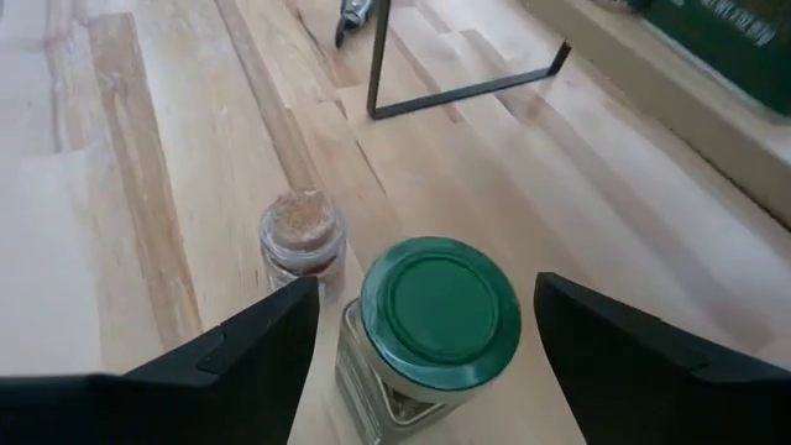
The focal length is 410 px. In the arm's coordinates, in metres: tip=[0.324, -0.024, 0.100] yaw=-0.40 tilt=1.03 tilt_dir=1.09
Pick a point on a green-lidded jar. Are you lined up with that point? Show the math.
Green-lidded jar: pixel (431, 333)
Where the gripper would land if it went straight down: (432, 293)
Offset right in the picture ≈ -0.001 m
Offset up in the picture ≈ -0.011 m
Picture right, in the arm's axes = (cos(yaw), sin(yaw)) = (cos(-0.40), sin(-0.40)) = (0.921, -0.389)
Picture up, in the arm's axes = (-sin(yaw), cos(yaw)) = (0.389, 0.921)
Move = offset right × picture right + offset up × picture up = -0.001 × (0.921, -0.389) + (-0.011) × (0.389, 0.921) = (-0.005, -0.010) m
New position = tip + move = (0.324, -0.024) + (-0.005, -0.010) = (0.319, -0.034) m
Length of the move = √((-0.005)² + (-0.010)²) = 0.011 m
Lined up (within 0.02 m)? 0.011 < 0.02, so yes
